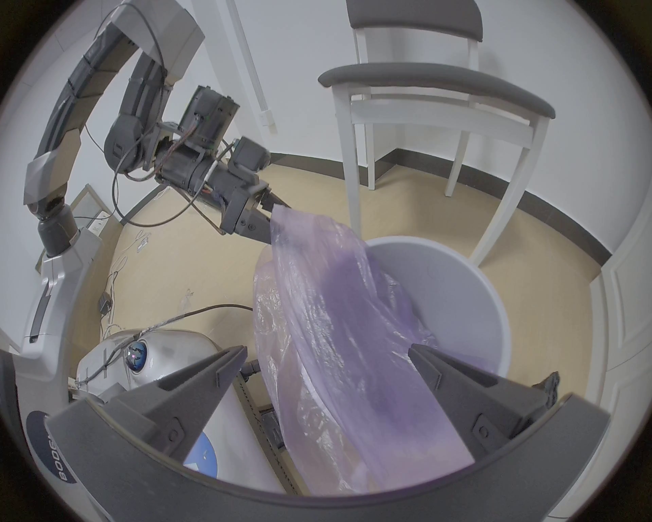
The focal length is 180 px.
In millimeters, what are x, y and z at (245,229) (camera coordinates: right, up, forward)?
(-77, 32, 160)

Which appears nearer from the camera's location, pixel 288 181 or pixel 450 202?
pixel 450 202

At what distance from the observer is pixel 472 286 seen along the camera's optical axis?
17.6 centimetres

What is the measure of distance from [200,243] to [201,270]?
0.195m

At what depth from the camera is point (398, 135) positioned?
70.3cm

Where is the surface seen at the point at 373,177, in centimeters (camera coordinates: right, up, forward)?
(19.8, 34.5, 67.0)

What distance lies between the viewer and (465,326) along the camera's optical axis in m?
0.190

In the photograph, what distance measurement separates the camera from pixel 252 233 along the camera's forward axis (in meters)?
0.166

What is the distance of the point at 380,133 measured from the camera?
0.601 metres

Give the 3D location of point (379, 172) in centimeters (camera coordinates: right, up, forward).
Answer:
(25.3, 41.5, 75.0)

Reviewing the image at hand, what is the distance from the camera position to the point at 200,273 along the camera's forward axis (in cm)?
60.8

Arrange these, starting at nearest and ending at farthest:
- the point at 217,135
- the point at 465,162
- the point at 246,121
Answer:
the point at 217,135, the point at 465,162, the point at 246,121

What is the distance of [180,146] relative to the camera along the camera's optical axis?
13.7 centimetres

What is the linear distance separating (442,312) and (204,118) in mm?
397

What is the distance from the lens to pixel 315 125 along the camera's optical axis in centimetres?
68.0

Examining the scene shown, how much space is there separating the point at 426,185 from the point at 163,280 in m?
1.265

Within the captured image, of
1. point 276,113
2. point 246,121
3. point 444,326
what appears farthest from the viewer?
point 246,121

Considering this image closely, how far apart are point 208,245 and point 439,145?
1.135 m

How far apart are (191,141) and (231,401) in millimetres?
286

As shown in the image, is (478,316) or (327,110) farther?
(327,110)

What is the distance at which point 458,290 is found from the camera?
200 mm

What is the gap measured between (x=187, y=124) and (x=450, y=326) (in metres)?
0.421

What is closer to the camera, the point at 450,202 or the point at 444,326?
the point at 444,326
